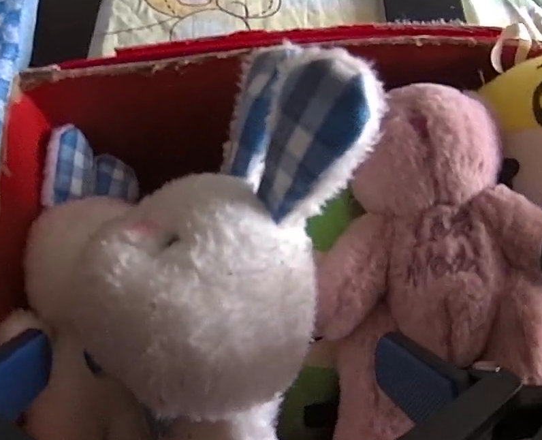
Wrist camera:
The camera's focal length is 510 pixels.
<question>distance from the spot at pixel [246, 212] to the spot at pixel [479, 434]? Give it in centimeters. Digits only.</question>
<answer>8.6</answer>
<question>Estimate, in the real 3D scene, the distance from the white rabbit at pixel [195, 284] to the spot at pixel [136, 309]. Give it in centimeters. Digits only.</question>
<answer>1.6</answer>
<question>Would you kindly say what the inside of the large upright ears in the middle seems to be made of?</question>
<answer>It seems to be made of blue and white checked fabric.</answer>
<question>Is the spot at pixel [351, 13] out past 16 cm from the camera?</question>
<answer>Yes.</answer>
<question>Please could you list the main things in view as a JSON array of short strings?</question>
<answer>["white plush rabbit with checked ears", "second white plush toy with checked ears", "pink plush toy", "yellow object at the right edge", "red box", "gripper fingers"]</answer>
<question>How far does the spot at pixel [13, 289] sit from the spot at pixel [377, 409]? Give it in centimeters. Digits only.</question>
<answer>14.7</answer>
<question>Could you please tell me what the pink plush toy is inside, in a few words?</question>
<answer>A red box</answer>
